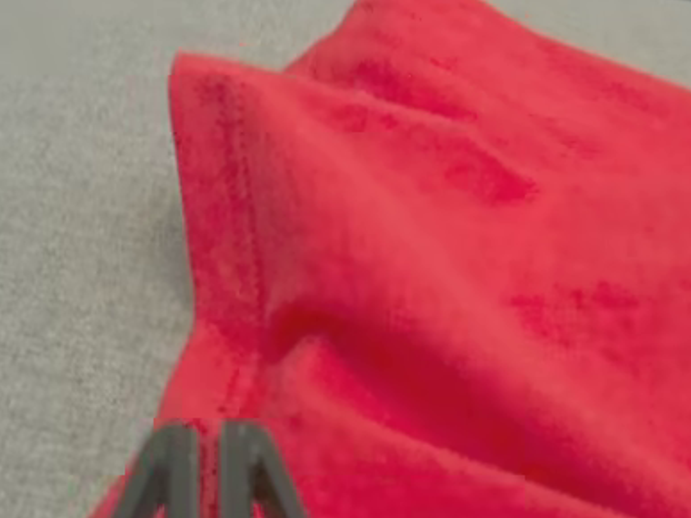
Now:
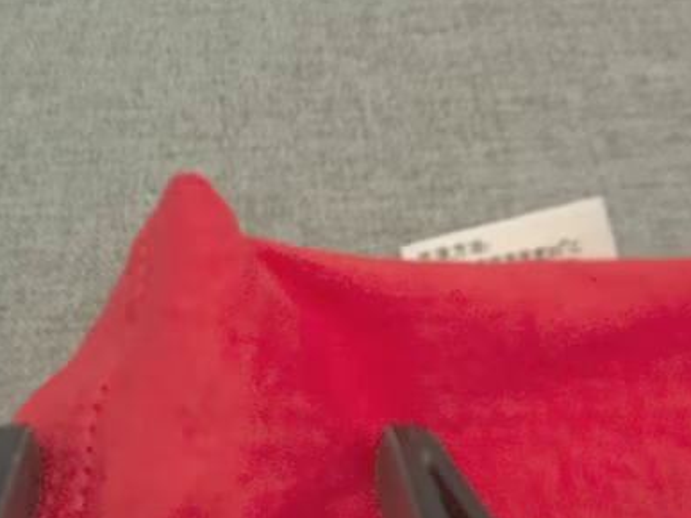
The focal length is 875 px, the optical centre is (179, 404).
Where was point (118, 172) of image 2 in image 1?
[316, 43]
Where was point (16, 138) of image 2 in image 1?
[266, 23]
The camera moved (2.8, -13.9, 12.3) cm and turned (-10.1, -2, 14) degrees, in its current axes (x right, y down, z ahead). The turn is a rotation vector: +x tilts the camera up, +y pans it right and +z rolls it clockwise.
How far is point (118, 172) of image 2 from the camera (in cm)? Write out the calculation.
In image 1: (316, 43)
Lens distortion: small
Corrected for the turn = (316, 43) rotated by (10.1, 2, -14) degrees = (241, -185)
Parallax in y = -185 - 172 = -357 px
Pixels from centre = -185 - 404 = -589 px
Depth = (focal length * move down - pixels from centre * move ahead) / parallax = (875 * (-13.9) - (-589) * 12.3) / (-357) = (-12162.5 - (-7244.7)) / (-357) = -4917.8 / (-357) = 13.8 cm
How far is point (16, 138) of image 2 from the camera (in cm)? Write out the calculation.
In image 1: (266, 23)
Lens distortion: small
Corrected for the turn = (266, 23) rotated by (10.1, 2, -14) degrees = (182, -193)
Parallax in y = -193 - 138 = -331 px
Pixels from centre = -193 - 404 = -597 px
Depth = (focal length * move down - pixels from centre * move ahead) / parallax = (875 * (-13.9) - (-597) * 12.3) / (-331) = (-12162.5 - (-7343.1)) / (-331) = -4819.4 / (-331) = 14.6 cm
